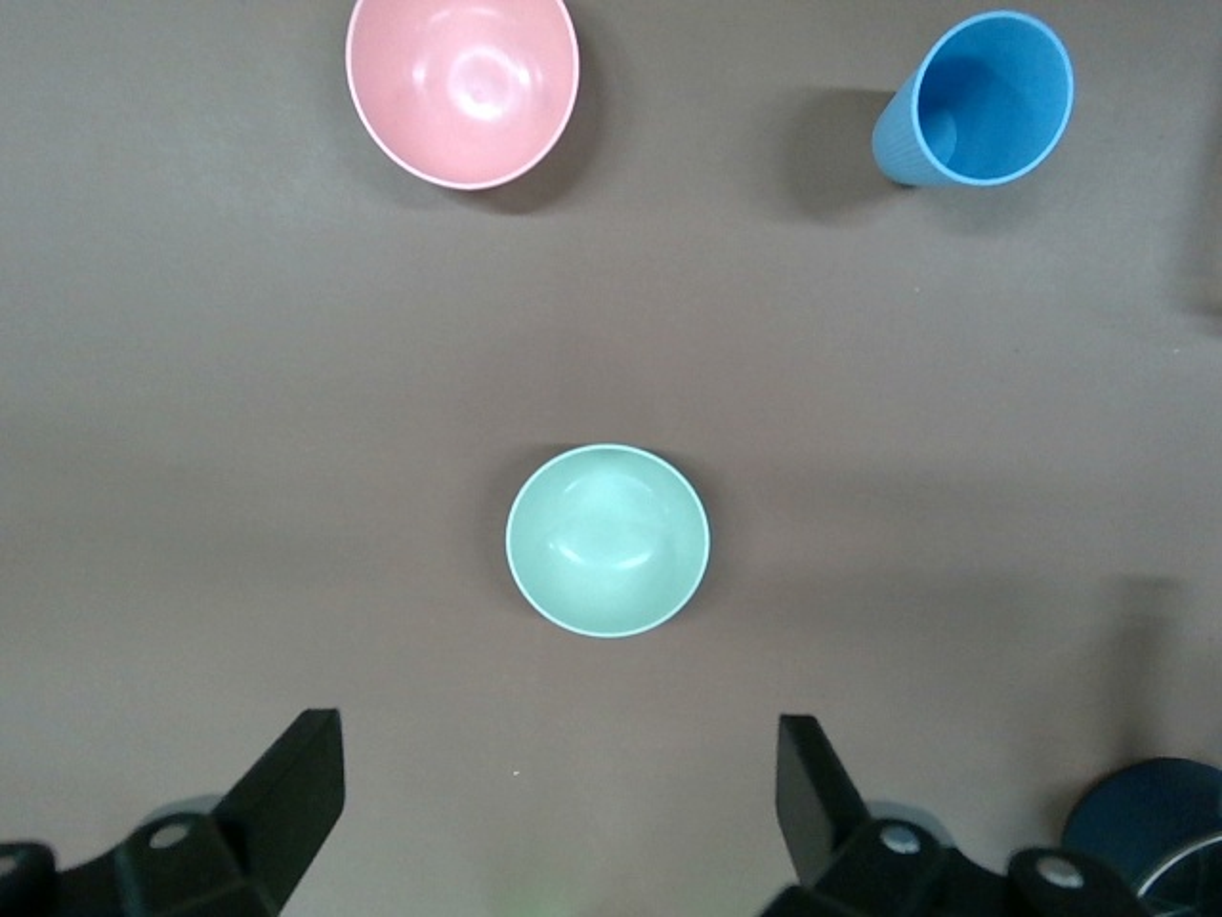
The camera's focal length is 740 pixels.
Can you estimate how wide the green bowl located at [608, 526] actually is (centimetres)? Leave out the unit.
Answer: 13.8
